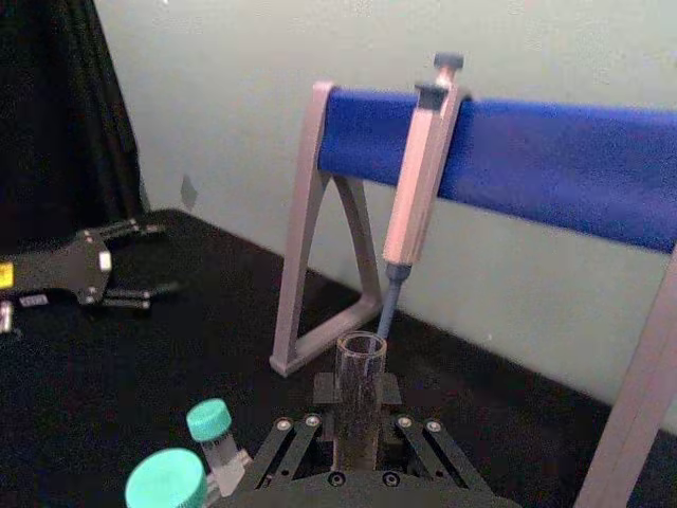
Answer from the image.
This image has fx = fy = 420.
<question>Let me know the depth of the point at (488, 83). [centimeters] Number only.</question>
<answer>36.4</answer>
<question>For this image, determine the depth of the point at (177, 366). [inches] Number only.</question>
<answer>17.3</answer>
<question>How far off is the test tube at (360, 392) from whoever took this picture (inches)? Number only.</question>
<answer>5.5</answer>
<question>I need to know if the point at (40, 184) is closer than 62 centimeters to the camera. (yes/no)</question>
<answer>No</answer>
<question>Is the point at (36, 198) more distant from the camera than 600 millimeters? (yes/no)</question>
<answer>Yes</answer>
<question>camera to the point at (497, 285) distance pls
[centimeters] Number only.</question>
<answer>42.3</answer>
